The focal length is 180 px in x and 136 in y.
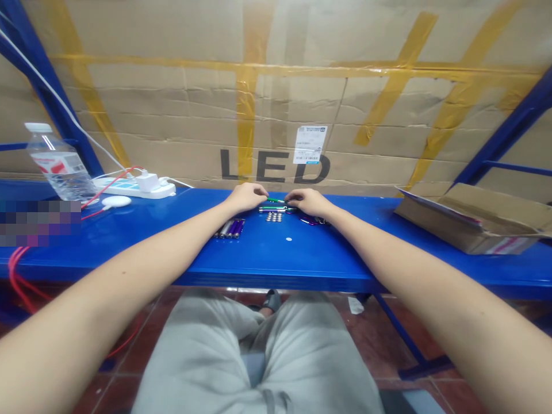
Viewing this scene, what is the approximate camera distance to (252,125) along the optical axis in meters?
0.47

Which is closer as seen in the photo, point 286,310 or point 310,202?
point 310,202

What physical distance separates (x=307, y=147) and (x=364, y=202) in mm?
296

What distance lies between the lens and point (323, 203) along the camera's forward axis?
401 mm

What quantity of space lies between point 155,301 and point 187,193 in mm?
951

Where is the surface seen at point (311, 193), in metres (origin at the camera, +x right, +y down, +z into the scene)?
(0.079, -0.042, 0.421)

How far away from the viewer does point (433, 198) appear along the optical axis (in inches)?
20.85

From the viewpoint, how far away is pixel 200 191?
1.937ft

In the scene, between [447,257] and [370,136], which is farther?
[370,136]

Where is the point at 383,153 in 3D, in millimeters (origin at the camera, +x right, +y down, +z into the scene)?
(303, -203, 549)

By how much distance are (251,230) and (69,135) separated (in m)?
0.58

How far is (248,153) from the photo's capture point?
52.7 cm

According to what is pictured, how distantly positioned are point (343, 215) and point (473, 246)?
23.4 cm

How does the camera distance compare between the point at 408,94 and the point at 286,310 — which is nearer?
the point at 408,94

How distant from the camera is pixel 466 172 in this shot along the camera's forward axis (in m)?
0.60

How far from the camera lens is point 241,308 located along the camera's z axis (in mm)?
651

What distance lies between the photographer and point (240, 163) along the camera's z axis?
0.55 m

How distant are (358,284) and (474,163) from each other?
57.4 centimetres

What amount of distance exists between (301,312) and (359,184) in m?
0.52

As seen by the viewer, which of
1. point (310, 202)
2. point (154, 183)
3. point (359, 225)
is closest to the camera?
point (359, 225)

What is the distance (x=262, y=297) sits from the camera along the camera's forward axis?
101.7 cm

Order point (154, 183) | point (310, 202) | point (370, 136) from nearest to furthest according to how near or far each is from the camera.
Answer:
point (310, 202) < point (154, 183) < point (370, 136)

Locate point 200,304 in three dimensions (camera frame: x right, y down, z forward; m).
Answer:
(-0.198, 0.337, 0.456)
